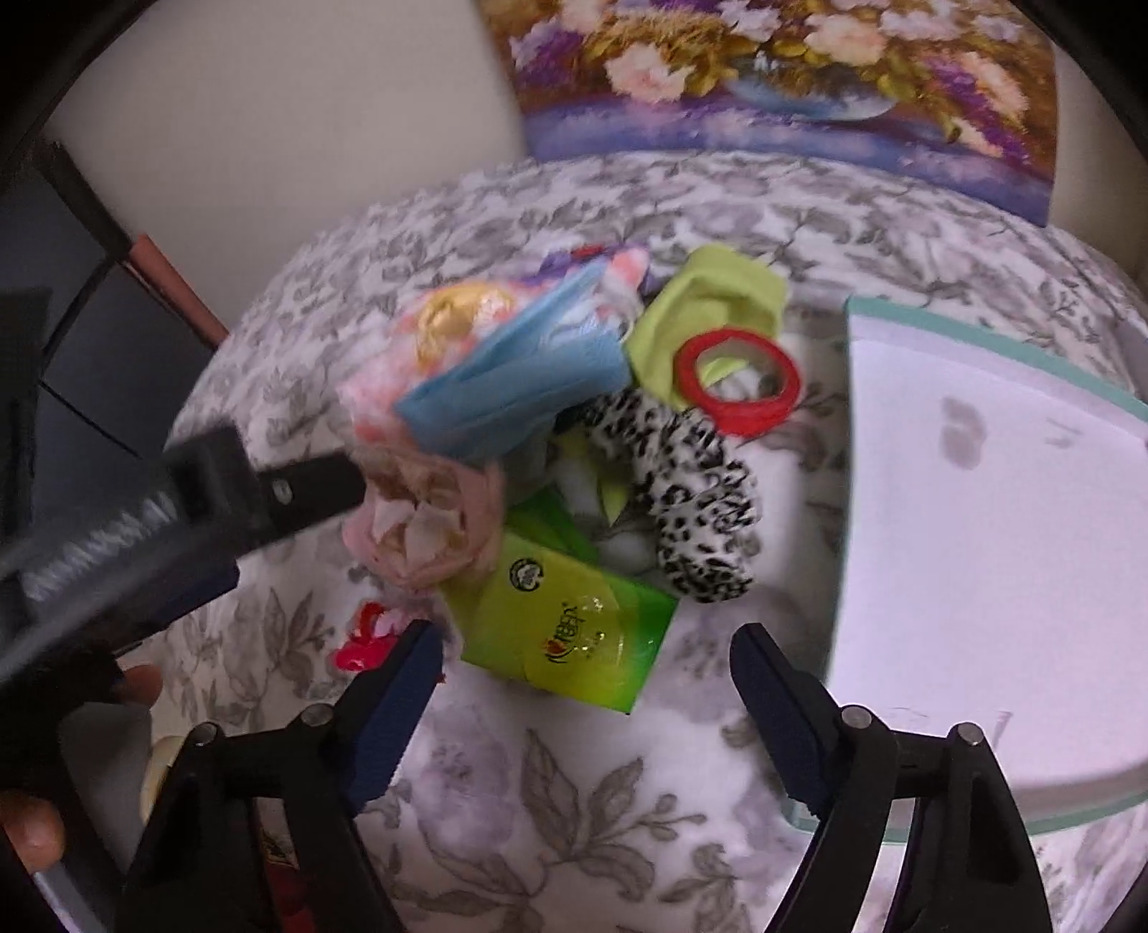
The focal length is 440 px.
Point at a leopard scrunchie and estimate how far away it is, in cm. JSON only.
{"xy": [688, 494], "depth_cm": 13.4}
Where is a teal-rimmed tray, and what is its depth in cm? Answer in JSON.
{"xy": [931, 323], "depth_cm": 16.1}
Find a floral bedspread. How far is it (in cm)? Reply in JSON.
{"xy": [574, 811], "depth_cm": 14.6}
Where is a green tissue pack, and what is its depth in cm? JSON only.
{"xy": [566, 632], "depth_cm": 14.2}
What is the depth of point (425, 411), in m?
0.135
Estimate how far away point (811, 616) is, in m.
0.154
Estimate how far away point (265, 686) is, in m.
0.212
